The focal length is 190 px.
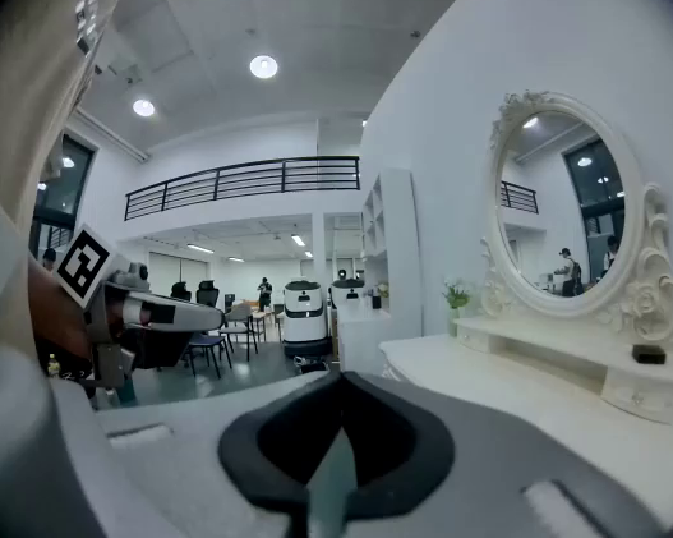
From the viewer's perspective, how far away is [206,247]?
16.324ft

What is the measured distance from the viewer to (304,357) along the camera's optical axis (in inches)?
97.36

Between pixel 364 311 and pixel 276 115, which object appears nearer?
pixel 364 311

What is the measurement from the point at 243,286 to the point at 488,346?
5.491m

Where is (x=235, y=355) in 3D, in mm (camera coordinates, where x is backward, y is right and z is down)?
(-2796, -1662, 1409)

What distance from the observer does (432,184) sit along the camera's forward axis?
1.132 metres

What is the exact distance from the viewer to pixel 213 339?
2.237m

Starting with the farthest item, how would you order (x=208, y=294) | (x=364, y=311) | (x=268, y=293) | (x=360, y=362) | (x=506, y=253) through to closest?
1. (x=268, y=293)
2. (x=208, y=294)
3. (x=364, y=311)
4. (x=360, y=362)
5. (x=506, y=253)

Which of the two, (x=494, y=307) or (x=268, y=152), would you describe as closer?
(x=494, y=307)

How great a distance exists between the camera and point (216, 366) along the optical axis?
6.533 ft

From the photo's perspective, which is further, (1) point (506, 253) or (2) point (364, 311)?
(2) point (364, 311)

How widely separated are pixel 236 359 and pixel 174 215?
12.402 feet

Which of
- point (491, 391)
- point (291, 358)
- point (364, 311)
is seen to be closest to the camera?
point (491, 391)

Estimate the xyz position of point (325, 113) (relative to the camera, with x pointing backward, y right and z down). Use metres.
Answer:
(-3.908, -0.303, -3.733)

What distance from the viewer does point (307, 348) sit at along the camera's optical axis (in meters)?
2.603

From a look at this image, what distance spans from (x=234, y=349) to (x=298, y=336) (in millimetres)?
1418

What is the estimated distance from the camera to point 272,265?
16.796 feet

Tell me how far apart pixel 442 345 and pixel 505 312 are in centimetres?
27.7

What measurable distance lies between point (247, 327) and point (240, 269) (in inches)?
113.45

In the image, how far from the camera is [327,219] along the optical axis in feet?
13.604

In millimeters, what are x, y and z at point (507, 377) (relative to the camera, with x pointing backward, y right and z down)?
(-355, 446, 283)

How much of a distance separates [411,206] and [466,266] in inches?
29.18

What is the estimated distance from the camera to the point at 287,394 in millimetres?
75
